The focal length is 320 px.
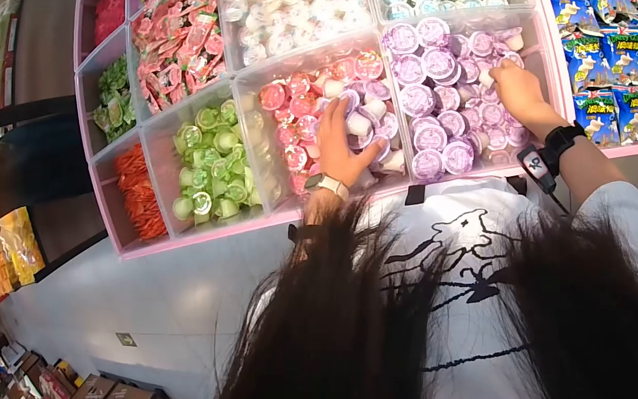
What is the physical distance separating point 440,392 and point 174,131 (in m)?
0.701

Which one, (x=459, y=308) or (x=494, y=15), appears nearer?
(x=459, y=308)

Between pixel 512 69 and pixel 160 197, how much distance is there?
2.237 ft

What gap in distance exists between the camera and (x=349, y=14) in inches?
17.47

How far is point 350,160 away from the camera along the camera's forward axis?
44.2 cm

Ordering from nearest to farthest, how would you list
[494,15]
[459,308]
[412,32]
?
[459,308]
[412,32]
[494,15]

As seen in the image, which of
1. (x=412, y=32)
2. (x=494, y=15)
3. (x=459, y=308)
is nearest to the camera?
(x=459, y=308)

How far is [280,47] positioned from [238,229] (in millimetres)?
351

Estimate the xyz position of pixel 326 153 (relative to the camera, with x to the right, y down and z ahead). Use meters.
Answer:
(0.011, -0.069, 0.473)

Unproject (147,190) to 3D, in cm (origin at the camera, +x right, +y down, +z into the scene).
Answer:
(-44.0, -2.9, 71.5)

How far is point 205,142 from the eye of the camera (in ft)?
2.094

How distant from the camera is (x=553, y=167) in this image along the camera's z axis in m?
0.327

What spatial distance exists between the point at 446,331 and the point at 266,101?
0.489 metres

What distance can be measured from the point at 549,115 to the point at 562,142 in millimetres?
82

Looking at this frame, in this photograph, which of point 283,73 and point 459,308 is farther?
point 283,73

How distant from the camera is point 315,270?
0.214 m

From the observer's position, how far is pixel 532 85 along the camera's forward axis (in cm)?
36.8

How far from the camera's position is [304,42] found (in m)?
0.472

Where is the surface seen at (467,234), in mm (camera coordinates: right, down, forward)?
(119, 28, 233)

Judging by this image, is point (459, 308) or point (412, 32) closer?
point (459, 308)

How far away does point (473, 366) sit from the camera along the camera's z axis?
14.9 cm

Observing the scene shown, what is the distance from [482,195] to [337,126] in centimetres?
24.5

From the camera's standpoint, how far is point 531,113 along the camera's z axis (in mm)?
367
